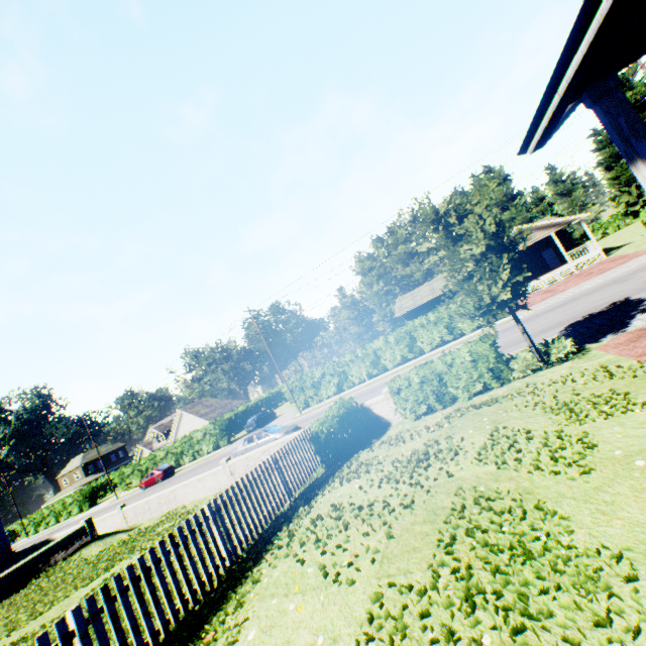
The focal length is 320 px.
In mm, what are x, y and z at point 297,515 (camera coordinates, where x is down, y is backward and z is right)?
(4128, -6934, -553)

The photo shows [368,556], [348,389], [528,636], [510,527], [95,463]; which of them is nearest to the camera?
[528,636]

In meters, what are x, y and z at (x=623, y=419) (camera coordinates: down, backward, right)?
(1.57, -5.26, 4.89)

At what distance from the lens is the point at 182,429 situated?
54406 mm

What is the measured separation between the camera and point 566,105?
3148 millimetres

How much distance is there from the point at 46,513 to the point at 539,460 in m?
76.1

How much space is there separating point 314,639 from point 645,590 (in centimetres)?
307

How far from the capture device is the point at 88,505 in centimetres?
5009

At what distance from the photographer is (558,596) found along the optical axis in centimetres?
285

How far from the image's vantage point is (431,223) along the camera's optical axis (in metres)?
11.4

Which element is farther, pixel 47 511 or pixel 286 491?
pixel 47 511

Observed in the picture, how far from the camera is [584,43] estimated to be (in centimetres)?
231

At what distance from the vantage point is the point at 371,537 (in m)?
4.67

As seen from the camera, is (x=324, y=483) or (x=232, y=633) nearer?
(x=232, y=633)

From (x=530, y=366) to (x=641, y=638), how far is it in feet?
31.5

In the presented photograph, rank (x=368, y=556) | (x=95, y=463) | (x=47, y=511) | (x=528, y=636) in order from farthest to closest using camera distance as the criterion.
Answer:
(x=95, y=463) > (x=47, y=511) > (x=368, y=556) > (x=528, y=636)

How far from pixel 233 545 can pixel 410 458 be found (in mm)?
4005

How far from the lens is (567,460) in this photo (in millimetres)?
4613

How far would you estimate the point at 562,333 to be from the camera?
547 inches

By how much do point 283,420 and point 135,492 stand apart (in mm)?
21737

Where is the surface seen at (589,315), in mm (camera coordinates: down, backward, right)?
(-339, -14484, 11972)

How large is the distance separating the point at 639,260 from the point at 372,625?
90.0 feet

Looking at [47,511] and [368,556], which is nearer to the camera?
[368,556]
